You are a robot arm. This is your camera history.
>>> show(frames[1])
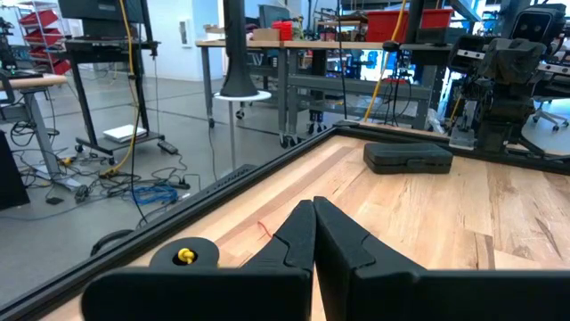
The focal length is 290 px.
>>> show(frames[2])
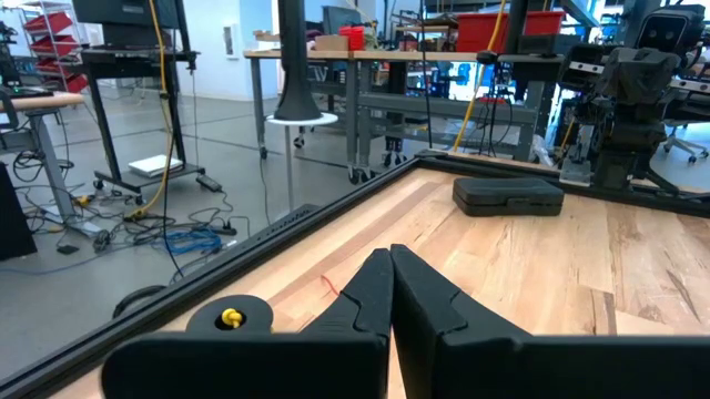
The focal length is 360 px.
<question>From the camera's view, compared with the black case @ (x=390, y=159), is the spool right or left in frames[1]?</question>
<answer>left</answer>
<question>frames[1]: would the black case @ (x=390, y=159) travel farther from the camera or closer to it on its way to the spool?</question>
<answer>closer</answer>
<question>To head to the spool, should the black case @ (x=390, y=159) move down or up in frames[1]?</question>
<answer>down</answer>
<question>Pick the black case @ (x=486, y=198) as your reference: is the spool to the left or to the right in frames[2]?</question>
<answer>left</answer>
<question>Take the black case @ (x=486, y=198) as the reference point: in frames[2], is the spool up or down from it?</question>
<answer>down</answer>
